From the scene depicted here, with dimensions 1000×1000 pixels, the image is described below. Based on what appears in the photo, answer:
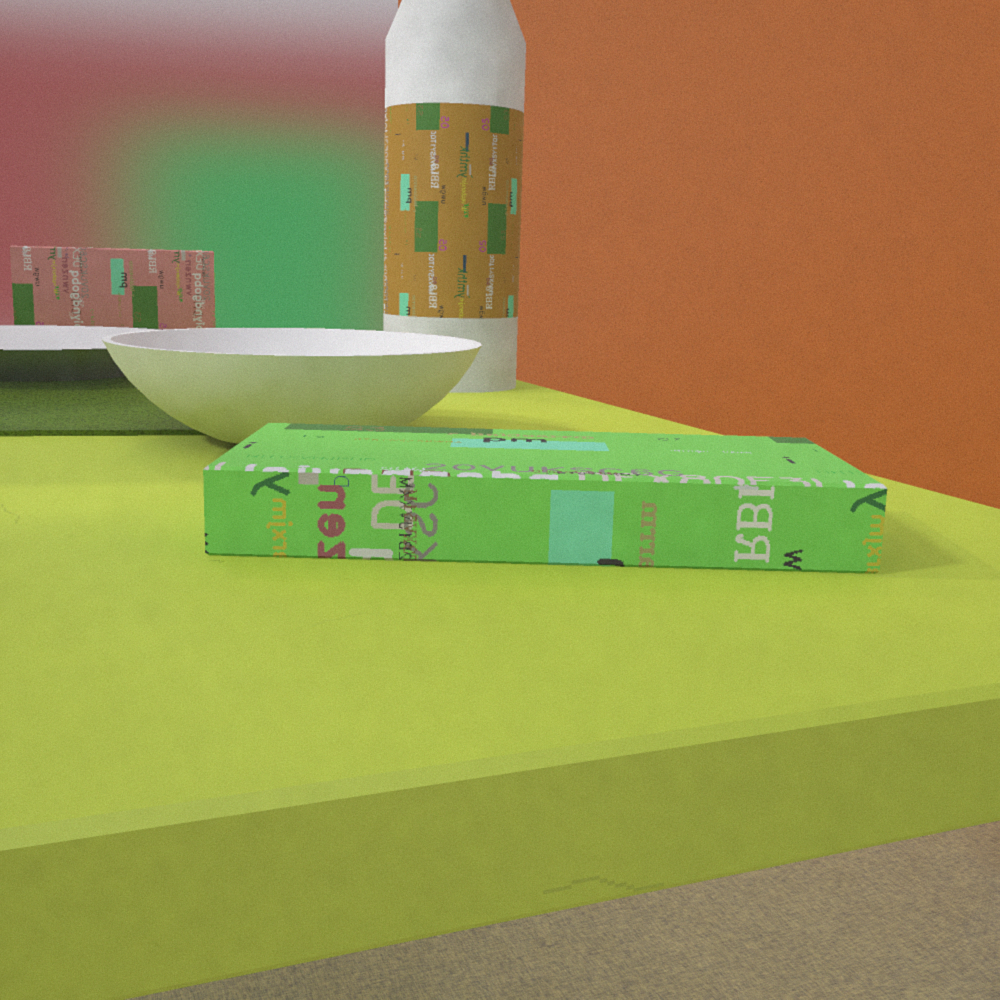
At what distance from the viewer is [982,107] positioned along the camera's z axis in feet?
10.34

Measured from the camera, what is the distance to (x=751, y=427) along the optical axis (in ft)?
12.94

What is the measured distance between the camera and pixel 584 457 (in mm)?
306

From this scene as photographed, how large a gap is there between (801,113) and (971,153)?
63.1 centimetres

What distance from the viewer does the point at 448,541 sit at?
28.2cm

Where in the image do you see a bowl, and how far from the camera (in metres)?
[290, 382], 0.391 metres

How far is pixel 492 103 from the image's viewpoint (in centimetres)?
61.0

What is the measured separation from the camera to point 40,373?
1.988 feet

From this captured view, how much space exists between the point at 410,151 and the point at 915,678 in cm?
47.4

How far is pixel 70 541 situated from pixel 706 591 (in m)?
0.16

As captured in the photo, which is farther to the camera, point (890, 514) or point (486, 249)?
point (486, 249)

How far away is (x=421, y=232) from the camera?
62.1cm

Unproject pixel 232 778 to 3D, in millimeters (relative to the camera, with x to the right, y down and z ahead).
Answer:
(-38, 39, 164)

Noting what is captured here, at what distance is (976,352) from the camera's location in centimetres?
323.4

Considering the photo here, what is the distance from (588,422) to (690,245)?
12.206 feet

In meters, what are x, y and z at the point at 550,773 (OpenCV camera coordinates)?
(0.008, 0.041, 0.176)

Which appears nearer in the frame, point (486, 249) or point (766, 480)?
point (766, 480)

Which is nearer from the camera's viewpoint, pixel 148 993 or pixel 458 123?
pixel 148 993
